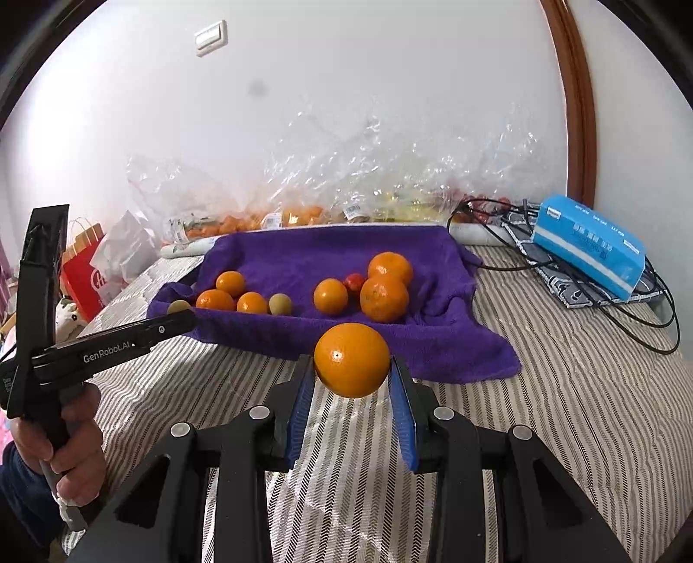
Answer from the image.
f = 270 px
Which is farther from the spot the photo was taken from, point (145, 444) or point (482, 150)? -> Point (482, 150)
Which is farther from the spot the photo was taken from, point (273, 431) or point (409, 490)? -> Point (409, 490)
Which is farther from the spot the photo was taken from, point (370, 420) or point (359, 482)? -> Point (370, 420)
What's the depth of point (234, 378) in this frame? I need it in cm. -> 20.3cm
